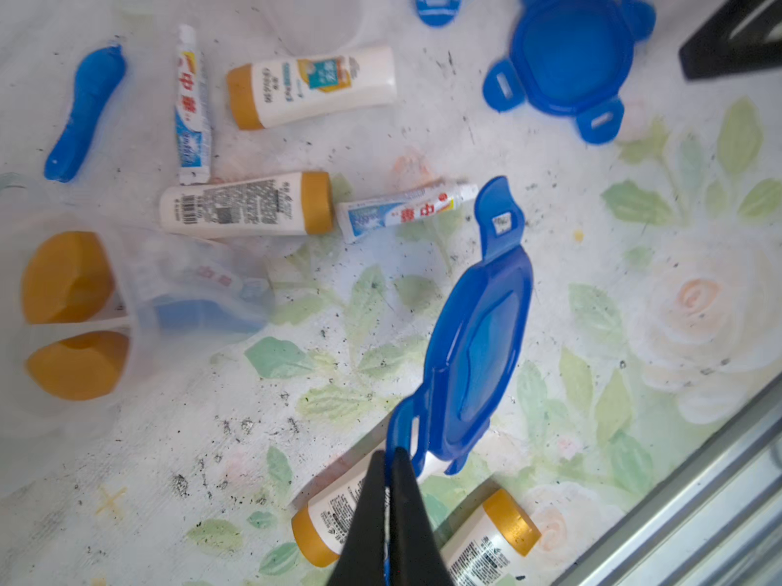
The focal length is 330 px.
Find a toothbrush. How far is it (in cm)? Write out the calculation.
Location: (86, 112)
Edges: (50, 179), (113, 45)
Apparent size = √((113 − 50)² + (179 − 45)²) = 148 px
Physical size ≈ 10.4 cm
Depth = focal length × physical size ÷ apparent size = 330 × 10.4 ÷ 148 = 23.2 cm
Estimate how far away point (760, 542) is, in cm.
23.6
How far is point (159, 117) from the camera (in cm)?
25.2
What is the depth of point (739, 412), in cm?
23.7
